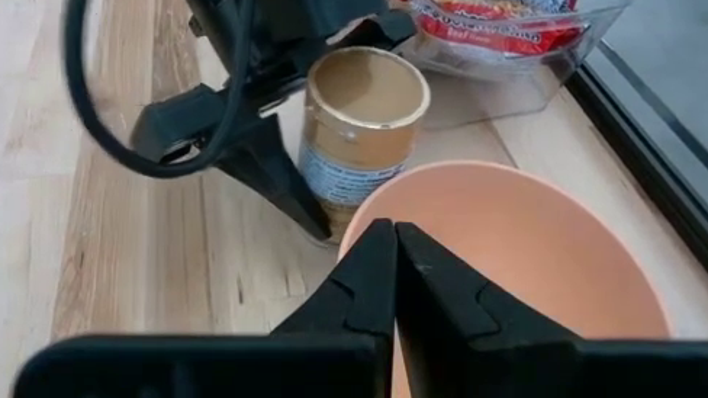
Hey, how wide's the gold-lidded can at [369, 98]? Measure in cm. 5cm
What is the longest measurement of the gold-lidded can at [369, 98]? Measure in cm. 9cm
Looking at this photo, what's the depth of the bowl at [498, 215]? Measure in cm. 26cm
